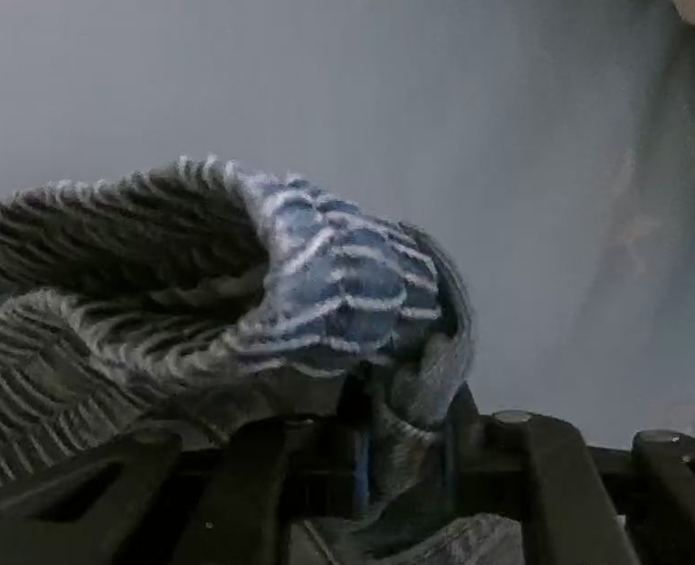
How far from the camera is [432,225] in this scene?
8.46 inches

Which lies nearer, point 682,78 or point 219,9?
point 219,9

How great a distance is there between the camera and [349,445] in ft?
0.35

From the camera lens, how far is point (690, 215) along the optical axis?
23.9cm

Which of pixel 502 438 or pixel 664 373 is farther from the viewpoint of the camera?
pixel 664 373

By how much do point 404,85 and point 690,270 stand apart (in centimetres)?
13.0

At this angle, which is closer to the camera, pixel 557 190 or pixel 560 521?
pixel 560 521

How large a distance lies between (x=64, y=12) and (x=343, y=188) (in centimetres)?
11.2

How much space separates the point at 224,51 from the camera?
208 millimetres

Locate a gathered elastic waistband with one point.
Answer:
(44, 294)

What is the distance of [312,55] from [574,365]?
13.6cm

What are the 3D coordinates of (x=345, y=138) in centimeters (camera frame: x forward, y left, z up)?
(21.3, 0.1, 4.6)

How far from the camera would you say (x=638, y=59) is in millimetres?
245

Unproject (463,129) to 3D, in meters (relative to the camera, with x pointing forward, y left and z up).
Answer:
(0.223, -0.039, 0.052)

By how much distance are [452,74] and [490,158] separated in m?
0.03

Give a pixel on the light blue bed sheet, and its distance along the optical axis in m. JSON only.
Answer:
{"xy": [206, 42], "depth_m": 0.208}

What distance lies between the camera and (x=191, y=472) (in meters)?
0.09

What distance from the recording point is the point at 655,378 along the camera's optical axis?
0.736 ft

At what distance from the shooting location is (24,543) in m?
0.07
